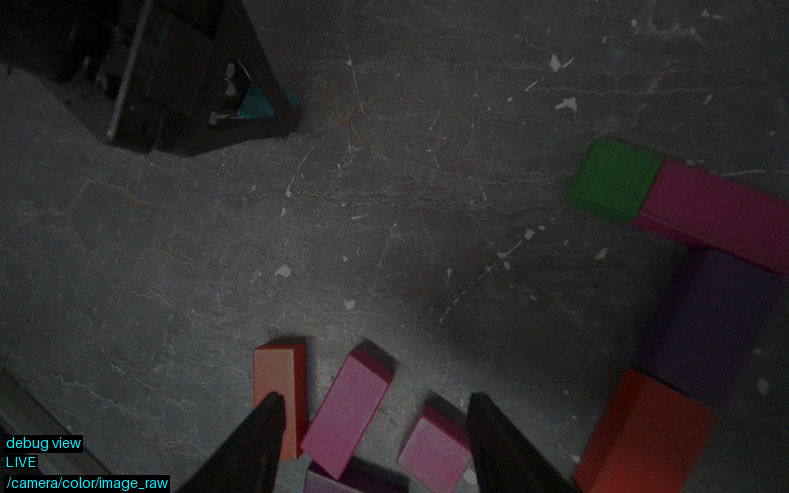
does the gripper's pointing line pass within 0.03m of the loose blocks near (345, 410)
no

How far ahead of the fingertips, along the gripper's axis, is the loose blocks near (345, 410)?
0.040m

